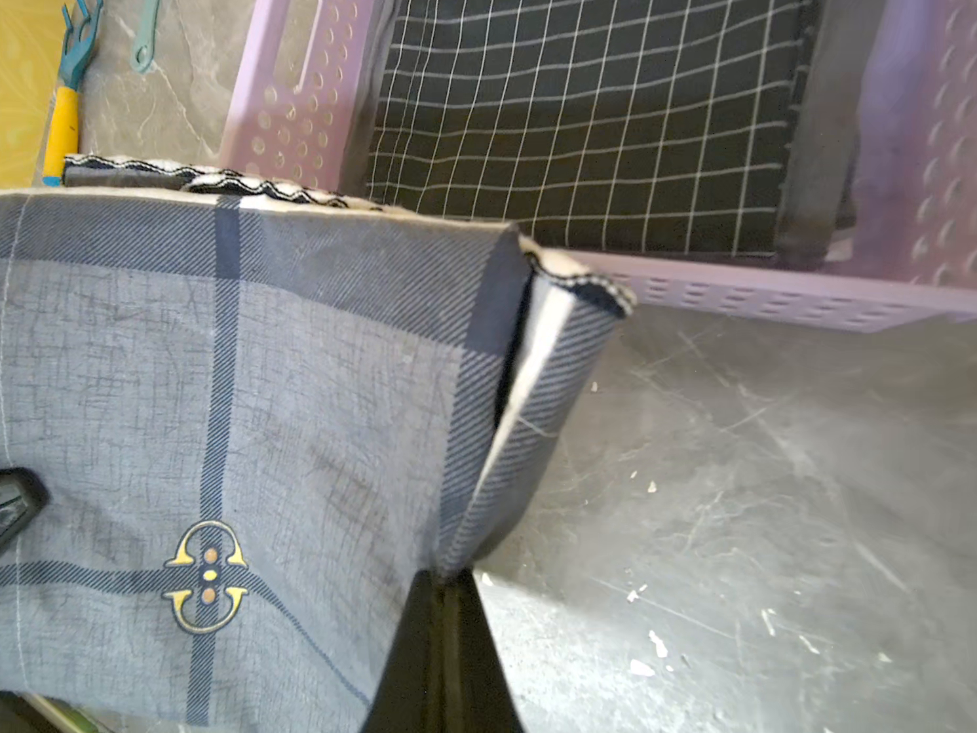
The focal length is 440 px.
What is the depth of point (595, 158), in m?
0.227
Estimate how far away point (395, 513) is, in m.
0.106
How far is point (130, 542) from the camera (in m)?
0.174
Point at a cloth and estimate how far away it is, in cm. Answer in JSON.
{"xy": [585, 100], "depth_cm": 23.3}
